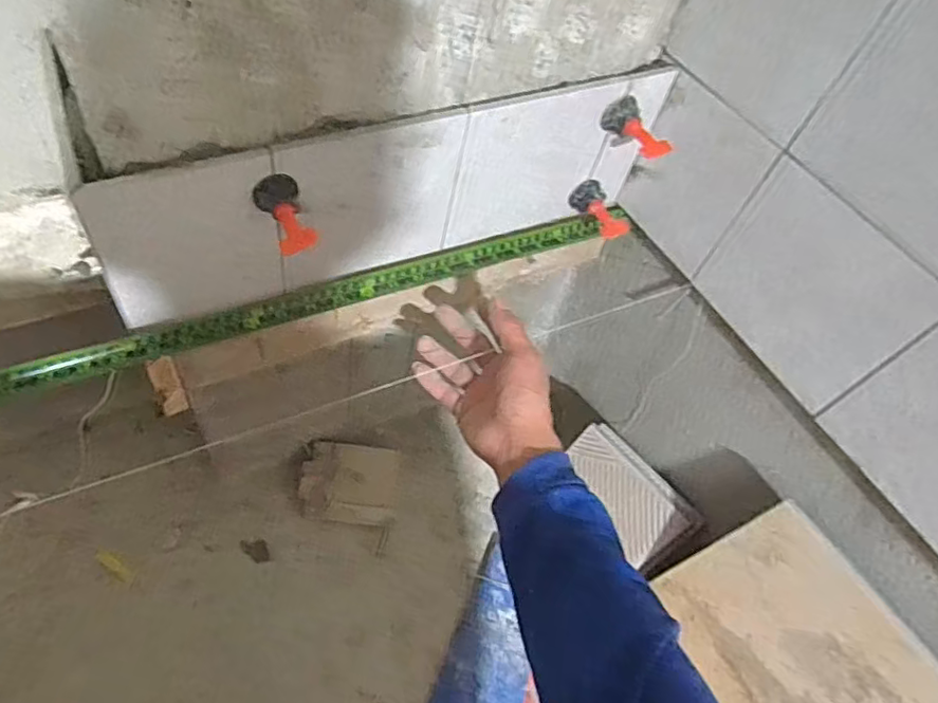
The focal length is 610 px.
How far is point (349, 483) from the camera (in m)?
0.76
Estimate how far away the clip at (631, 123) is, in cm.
50.3
